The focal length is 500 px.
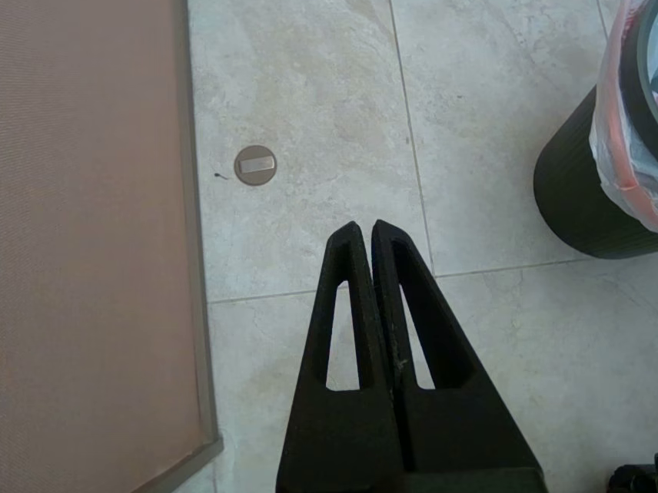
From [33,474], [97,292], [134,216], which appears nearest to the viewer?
[33,474]

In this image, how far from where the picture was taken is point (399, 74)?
726 mm

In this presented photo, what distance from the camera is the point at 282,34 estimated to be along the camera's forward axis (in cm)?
74.3

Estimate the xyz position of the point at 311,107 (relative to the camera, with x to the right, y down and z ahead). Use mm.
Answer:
(-26, -197, 715)

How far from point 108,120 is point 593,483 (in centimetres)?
68.0

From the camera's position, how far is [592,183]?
52.1 centimetres

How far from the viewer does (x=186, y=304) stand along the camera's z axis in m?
0.61

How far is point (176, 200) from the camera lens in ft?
1.97

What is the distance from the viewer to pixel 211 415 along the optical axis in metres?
0.62

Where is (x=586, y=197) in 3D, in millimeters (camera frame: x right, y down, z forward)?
(279, -53, 545)

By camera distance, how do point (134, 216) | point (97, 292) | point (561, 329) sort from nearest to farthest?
point (97, 292)
point (134, 216)
point (561, 329)

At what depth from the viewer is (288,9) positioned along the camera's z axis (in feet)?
2.47

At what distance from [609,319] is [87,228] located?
0.62 meters

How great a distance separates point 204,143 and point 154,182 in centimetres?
17.7

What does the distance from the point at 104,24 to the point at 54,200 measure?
0.696 feet

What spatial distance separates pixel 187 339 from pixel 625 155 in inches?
19.62

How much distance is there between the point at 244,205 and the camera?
682 millimetres

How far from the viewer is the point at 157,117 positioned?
58.1 cm

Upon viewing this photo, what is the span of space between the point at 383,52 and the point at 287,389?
0.50 m

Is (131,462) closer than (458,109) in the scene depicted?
Yes

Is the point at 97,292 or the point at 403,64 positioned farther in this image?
the point at 403,64

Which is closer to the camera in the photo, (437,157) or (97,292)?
(97,292)

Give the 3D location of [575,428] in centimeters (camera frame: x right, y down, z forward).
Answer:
(30.3, 22.6, 61.0)
